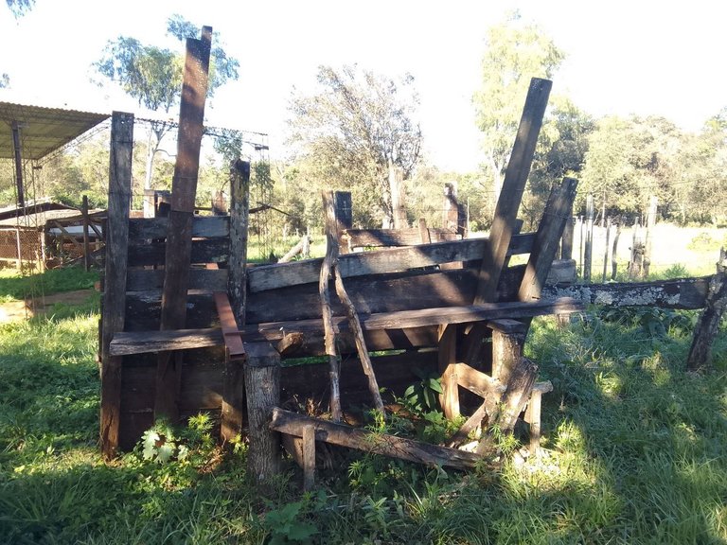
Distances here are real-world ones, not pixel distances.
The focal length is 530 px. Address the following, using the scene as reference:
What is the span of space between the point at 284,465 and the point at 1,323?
23.4 feet

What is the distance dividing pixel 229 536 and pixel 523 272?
2.99 m

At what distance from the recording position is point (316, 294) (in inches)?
159

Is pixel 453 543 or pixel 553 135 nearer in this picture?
pixel 453 543

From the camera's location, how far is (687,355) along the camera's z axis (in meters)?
5.70

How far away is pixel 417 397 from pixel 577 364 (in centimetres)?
172

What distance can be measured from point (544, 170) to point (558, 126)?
3.29m

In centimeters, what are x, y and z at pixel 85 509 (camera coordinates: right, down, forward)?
(-159, 136, 305)

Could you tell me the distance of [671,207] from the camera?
116ft

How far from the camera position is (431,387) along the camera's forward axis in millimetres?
4414

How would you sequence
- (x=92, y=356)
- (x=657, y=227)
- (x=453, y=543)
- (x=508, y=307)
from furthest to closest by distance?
(x=657, y=227)
(x=92, y=356)
(x=508, y=307)
(x=453, y=543)

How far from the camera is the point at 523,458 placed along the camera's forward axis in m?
3.48

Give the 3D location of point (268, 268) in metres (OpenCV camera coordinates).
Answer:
(-0.68, -0.03, 3.78)

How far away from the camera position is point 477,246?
4.29 m

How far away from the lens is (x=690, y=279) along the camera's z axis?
5.15 metres

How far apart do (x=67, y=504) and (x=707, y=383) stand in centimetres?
529

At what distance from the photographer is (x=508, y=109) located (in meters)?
31.1

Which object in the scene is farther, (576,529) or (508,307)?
(508,307)

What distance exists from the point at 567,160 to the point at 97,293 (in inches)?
1391

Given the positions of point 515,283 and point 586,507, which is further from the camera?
point 515,283

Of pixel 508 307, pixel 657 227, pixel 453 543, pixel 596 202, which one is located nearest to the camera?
pixel 453 543

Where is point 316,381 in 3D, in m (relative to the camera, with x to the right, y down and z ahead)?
(-0.38, 0.88, 4.29)

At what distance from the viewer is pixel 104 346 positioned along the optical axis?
373 cm
